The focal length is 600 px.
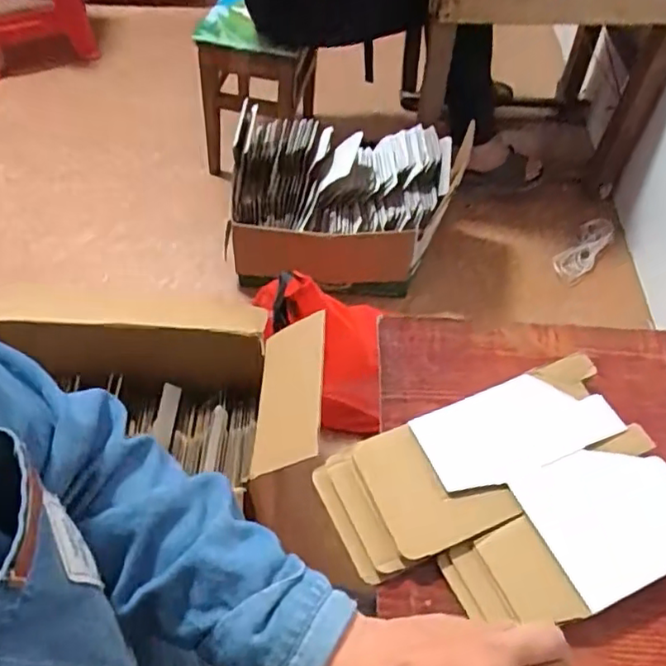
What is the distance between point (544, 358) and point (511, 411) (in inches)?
4.16

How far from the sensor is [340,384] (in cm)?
108.2

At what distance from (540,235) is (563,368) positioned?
100.1 centimetres

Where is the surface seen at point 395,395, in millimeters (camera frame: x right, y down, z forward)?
(62, 62, 604)

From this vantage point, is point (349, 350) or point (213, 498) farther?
point (349, 350)

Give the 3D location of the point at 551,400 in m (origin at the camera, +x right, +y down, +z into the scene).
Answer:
(0.206, 0.064, 0.571)

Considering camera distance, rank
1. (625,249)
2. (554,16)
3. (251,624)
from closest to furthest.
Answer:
1. (251,624)
2. (554,16)
3. (625,249)

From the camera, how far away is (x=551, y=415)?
1.843ft

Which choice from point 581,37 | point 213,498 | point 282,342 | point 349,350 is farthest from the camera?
point 581,37

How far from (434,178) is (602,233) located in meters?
0.477

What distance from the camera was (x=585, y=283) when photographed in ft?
4.719

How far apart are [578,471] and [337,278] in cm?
83.1

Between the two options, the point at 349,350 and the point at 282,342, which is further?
the point at 349,350

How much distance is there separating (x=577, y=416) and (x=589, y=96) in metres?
1.540

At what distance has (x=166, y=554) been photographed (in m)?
0.346

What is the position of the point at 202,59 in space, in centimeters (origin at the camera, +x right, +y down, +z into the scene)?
(-31.6, -65.9, 145.9)

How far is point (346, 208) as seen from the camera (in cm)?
127.8

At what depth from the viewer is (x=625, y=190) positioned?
150.3cm

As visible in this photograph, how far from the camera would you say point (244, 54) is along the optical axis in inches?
51.93

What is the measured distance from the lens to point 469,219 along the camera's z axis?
1.488 m

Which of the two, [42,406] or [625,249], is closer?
[42,406]

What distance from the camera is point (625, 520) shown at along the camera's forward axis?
1.651 ft

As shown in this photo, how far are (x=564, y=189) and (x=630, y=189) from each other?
15.7 cm
